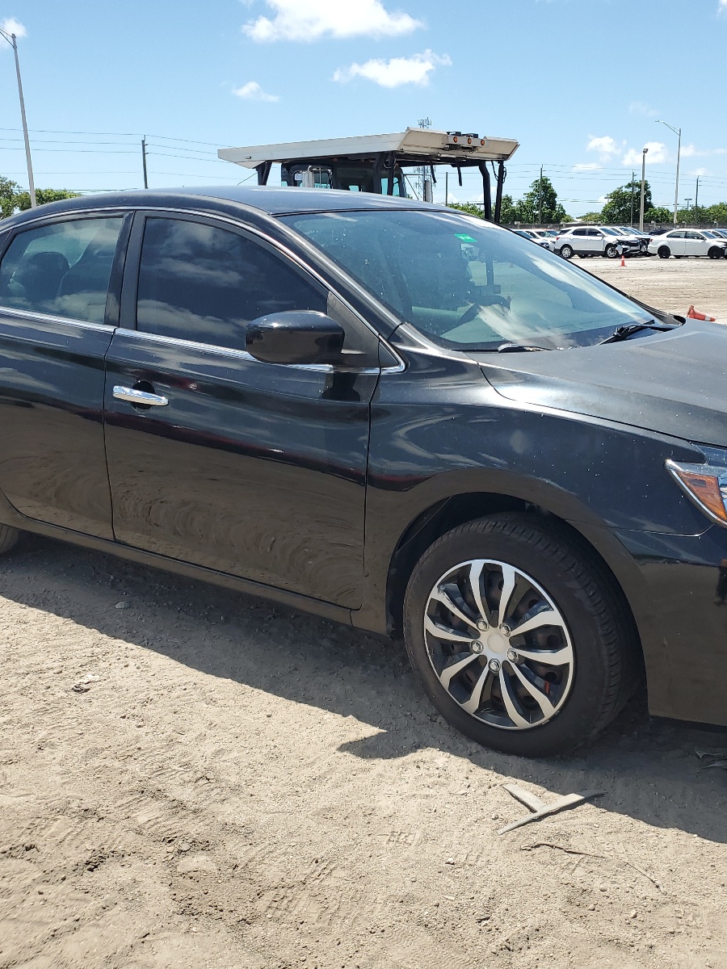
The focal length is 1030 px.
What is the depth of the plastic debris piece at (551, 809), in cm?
295.9
